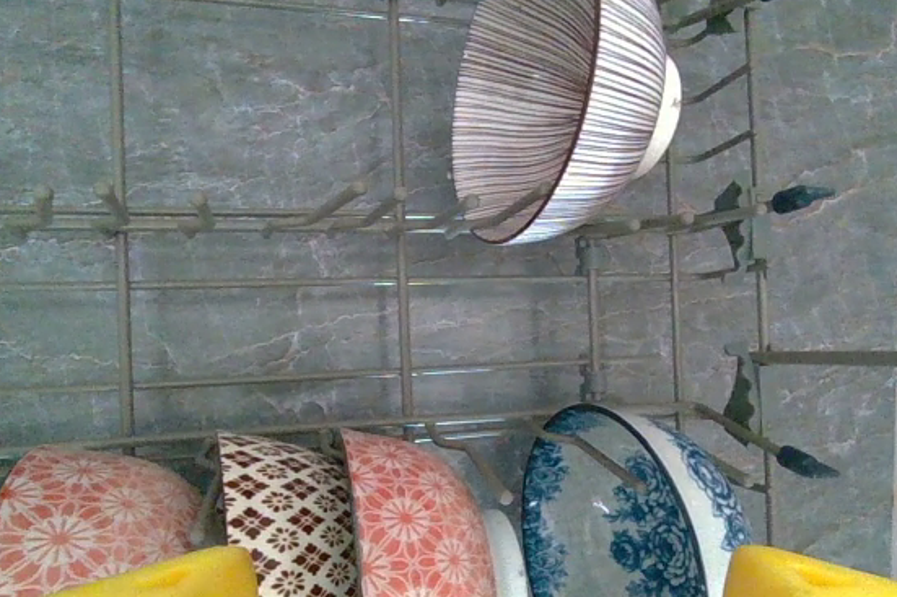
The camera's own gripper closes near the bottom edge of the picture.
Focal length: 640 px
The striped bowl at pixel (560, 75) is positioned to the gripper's right.
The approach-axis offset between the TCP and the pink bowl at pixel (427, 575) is 2.4in.
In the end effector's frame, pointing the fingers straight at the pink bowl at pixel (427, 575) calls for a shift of 0.7in to the left and 2.5in down.
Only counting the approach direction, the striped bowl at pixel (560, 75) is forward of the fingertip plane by 8.8in.
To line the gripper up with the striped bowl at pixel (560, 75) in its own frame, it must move 2.2in up.
